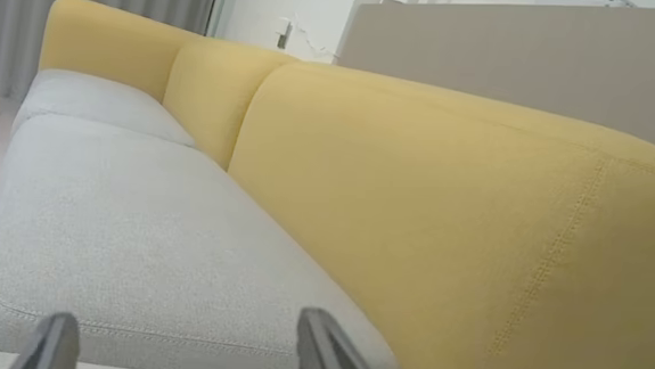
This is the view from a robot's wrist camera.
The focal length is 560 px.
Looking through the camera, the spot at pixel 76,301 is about 21.1 in away.
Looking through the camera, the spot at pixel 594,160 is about 28.6 in away.
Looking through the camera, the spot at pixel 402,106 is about 41.1 in away.
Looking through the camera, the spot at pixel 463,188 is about 32.4 in away.
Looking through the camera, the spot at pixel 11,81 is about 124.7 in away.
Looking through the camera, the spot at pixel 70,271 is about 22.6 in away.
